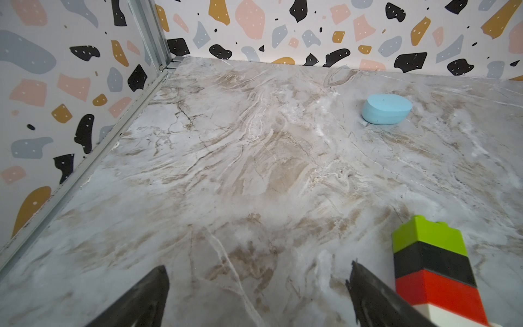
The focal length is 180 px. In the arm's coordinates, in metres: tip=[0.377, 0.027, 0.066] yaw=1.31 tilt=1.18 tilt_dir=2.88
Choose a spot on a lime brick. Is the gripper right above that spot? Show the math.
Lime brick: at (426, 235)
Where the gripper would land: (257, 295)
Gap right in the image ≈ 0.129 m
Gap up in the image ≈ 0.032 m
Image right, in the arm's axes = (cos(yaw), sin(yaw)) = (cos(1.31), sin(1.31)) = (0.258, 0.966)
Image up, in the arm's axes = (-sin(yaw), cos(yaw)) = (-0.966, 0.258)
Move = gap right * image right + gap up * image up = 0.129 * (0.258, 0.966) + 0.032 * (-0.966, 0.258) = (0.002, 0.133) m
Target = tip + move = (0.377, 0.027) + (0.002, 0.133) = (0.379, 0.160) m
Distance to move = sqrt(0.002^2 + 0.133^2) = 0.133 m
Lined up (within 0.02 m)? 0.133 >= 0.02, so no
